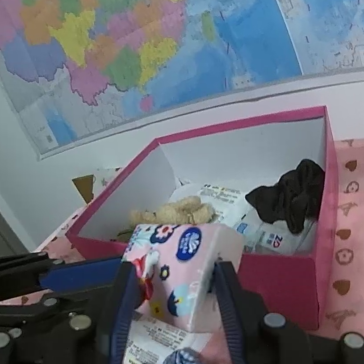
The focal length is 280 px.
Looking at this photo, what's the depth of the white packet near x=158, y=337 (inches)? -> About 9.7 in
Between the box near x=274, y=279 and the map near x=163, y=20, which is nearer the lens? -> The box
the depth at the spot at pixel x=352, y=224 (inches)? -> About 10.9 in
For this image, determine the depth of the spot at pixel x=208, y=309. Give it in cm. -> About 11.2 cm
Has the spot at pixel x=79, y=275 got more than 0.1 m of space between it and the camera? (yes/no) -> Yes
